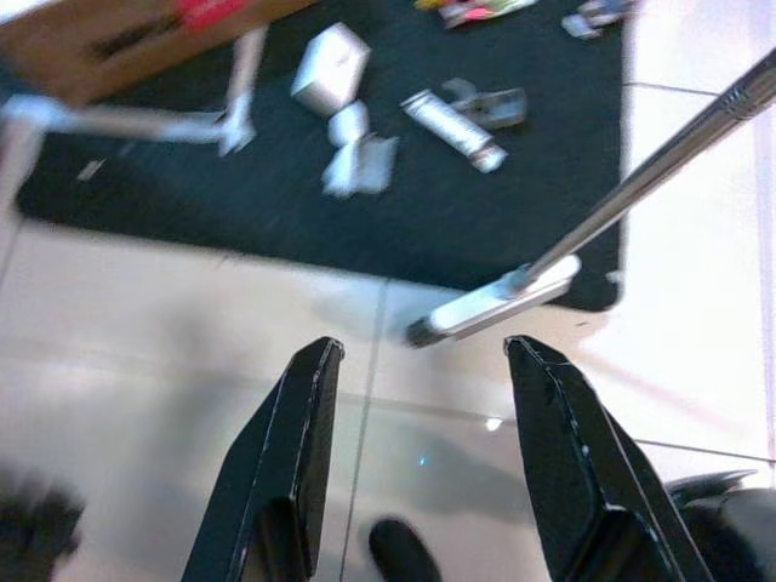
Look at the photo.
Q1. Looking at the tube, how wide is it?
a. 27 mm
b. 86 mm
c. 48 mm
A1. c.

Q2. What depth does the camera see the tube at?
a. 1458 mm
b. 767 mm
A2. b.

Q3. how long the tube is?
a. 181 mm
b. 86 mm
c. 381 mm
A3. a.

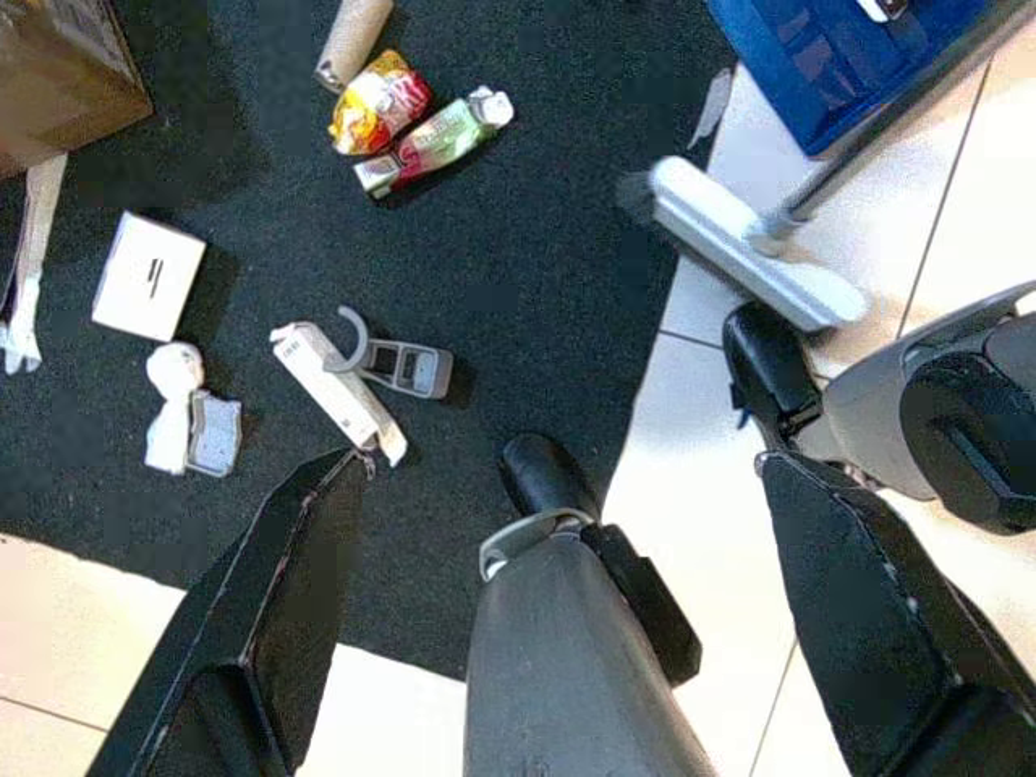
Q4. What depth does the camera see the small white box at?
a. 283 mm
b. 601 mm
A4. b.

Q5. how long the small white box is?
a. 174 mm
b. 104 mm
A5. b.

